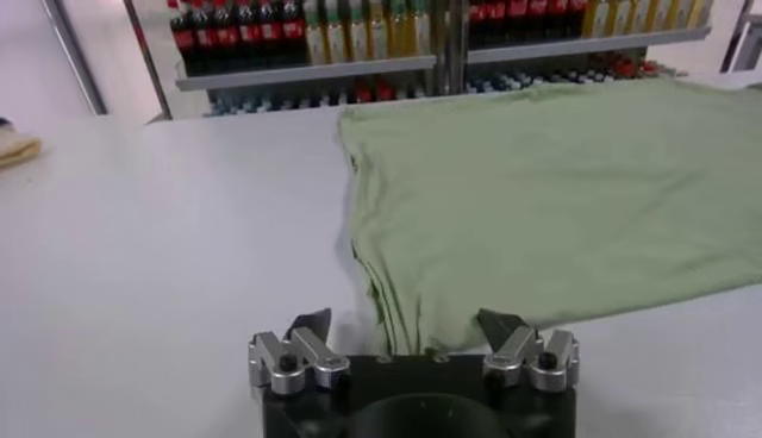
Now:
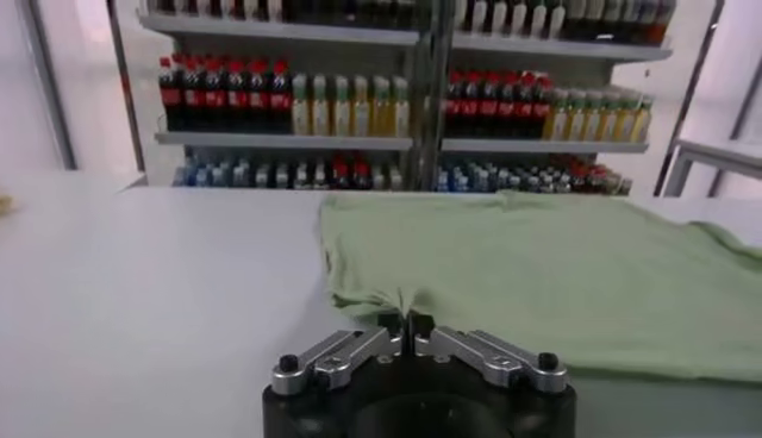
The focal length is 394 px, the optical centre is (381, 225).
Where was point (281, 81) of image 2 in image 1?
[291, 8]
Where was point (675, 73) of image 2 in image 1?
out of view
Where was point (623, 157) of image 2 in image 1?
[679, 47]
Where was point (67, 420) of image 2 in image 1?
[101, 312]
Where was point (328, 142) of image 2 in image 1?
[347, 69]
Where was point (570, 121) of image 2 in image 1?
[615, 12]
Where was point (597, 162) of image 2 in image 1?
[646, 58]
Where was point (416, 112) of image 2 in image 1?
[437, 24]
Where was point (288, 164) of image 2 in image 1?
[311, 99]
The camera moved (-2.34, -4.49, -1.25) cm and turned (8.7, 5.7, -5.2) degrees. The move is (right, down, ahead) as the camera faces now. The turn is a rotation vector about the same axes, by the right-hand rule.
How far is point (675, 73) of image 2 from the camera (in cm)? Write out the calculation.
In image 1: out of view, so can't triangulate
Depth by eye ≈ 146.9 cm
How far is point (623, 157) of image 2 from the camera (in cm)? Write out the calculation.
In image 1: (679, 47)
Lens distortion: small
Without the rotation = (679, 47) rotated by (-8.7, -5.7, 5.2) degrees = (620, 146)
Disparity in y = 146 - 157 = -11 px
Pixels from centre = 146 - 225 = -79 px
Depth = (focal length · move down - pixels from centre · move ahead) / disparity = (394 · (-4.49) - (-79) · (-1.25)) / (-11) = (-1769.06 - 98.75) / (-11) = -1867.81 / (-11) = 169.8 cm
